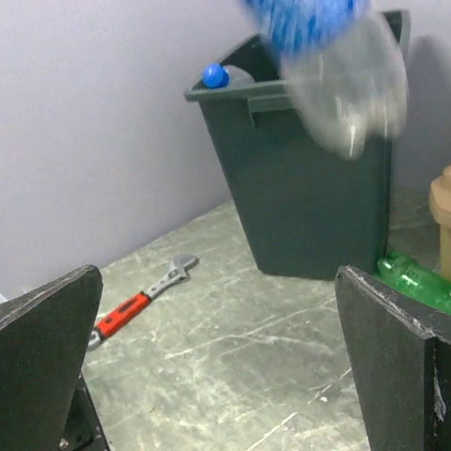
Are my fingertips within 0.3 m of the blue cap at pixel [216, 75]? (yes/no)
No.
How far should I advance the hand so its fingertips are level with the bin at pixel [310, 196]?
Around 12.4 in forward.
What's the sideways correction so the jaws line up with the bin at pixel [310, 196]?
That's 4.4 in to the right.
